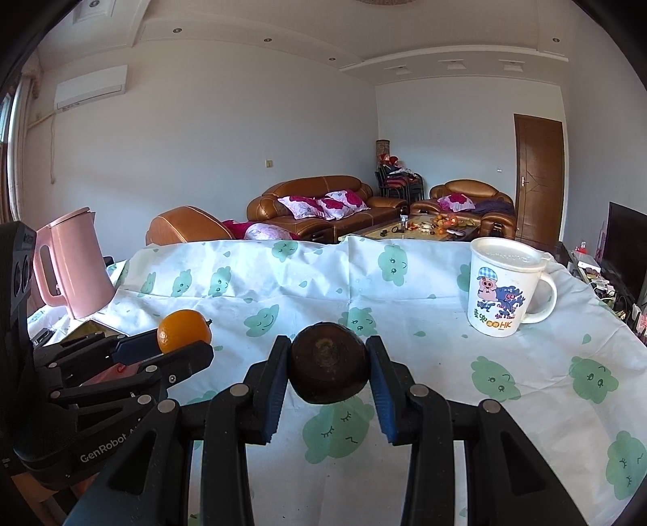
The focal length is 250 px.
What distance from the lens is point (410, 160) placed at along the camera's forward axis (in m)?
3.950

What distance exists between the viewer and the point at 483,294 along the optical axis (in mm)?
235

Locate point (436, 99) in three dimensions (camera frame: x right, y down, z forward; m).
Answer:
(1.905, -3.091, 3.142)

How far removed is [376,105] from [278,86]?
231.3cm

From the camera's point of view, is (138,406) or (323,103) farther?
(323,103)

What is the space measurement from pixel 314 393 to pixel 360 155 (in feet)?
14.546

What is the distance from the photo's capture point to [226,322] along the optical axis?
31.3cm

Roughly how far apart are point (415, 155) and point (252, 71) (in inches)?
119.80

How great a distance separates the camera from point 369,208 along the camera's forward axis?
3256 millimetres

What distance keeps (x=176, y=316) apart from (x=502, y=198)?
3853 mm

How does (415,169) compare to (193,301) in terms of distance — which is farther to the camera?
(415,169)

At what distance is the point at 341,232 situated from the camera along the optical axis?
8.150ft

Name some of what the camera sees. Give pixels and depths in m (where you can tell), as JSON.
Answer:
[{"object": "dark brown round fruit", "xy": [330, 368], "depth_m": 0.103}, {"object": "tangerine", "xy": [184, 330], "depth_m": 0.140}, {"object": "white cartoon mug", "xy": [504, 285], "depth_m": 0.209}, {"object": "pink kettle", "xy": [73, 263]}]

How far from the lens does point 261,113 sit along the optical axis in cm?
248.2

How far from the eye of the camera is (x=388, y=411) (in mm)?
73

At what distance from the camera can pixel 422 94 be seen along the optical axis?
3.253 m

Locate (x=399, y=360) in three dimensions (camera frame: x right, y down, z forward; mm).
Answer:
(72, 80, 229)

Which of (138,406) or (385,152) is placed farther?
(385,152)
